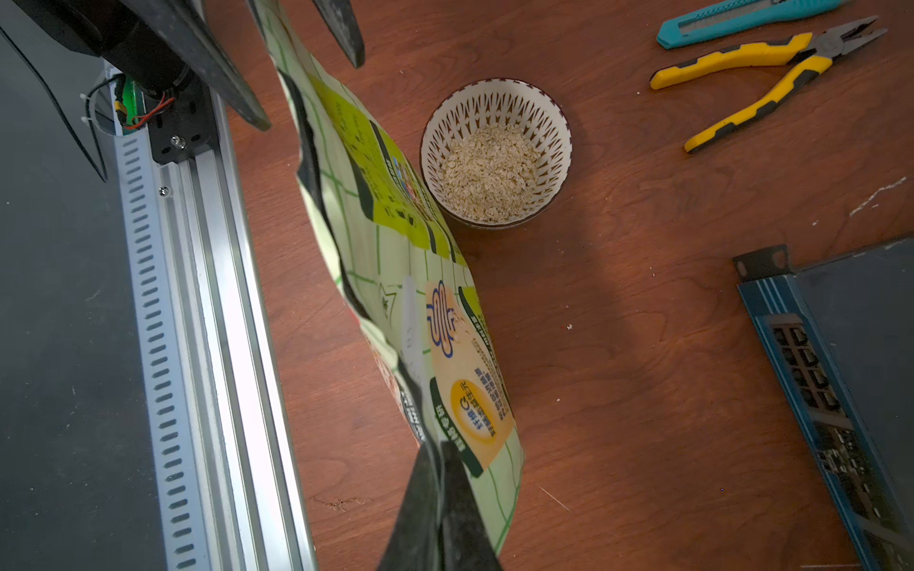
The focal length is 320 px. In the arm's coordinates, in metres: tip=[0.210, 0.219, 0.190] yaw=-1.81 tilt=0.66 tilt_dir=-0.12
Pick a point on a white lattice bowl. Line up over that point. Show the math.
White lattice bowl: pixel (494, 103)
Spot straight below the gripper: (463, 387)
Gap right in the picture ~ 0.030 m
Gap up in the picture ~ 0.218 m
Picture right, in the arm's axes = (cos(yaw), sin(yaw)) = (cos(-1.81), sin(-1.81)) = (-0.237, -0.972)
Picture up, in the arm's axes = (-sin(yaw), cos(yaw)) = (0.972, -0.237)
Move = gap right * picture right + gap up * picture up = 0.030 * (-0.237, -0.972) + 0.218 * (0.972, -0.237) = (0.205, -0.081) m
Goal = tip + move = (0.210, 0.219) + (0.205, -0.081) = (0.415, 0.138) m
Distance to move = sqrt(0.205**2 + (-0.081)**2) = 0.220 m
Lined up already (within 0.02 m)? 0.220 >= 0.02, so no
